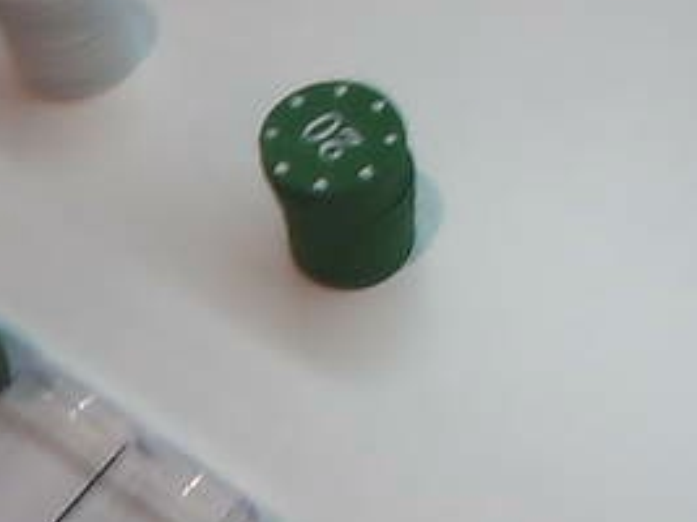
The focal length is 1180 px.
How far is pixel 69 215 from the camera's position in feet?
1.273

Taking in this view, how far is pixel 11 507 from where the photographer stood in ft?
1.112

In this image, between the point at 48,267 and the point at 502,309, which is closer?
the point at 502,309

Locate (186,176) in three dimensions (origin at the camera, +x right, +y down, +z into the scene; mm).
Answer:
(-50, -27, 390)

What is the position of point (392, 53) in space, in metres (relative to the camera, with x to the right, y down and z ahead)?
(0.015, -0.070, 0.405)

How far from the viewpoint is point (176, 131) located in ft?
1.312

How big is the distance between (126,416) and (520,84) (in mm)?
161

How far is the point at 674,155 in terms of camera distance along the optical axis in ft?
1.202

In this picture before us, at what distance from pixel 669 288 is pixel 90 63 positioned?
0.199 meters

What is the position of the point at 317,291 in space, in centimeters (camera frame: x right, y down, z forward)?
(-0.9, 0.9, 36.1)

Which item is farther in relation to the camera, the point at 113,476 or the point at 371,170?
the point at 113,476

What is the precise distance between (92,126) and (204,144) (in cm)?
3.8

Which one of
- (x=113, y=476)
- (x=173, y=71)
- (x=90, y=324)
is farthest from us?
(x=173, y=71)

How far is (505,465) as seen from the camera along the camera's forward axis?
32.2 cm

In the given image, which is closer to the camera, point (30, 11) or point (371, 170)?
point (371, 170)

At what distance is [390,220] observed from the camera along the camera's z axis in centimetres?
33.6

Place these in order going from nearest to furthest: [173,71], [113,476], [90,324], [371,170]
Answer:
[371,170] < [113,476] < [90,324] < [173,71]

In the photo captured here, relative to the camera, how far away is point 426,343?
34.6 centimetres

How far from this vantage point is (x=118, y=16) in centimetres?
39.9

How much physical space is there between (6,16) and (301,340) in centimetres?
13.5

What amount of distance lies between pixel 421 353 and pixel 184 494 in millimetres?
75

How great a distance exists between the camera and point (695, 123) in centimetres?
37.1

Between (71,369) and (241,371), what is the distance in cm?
4.9
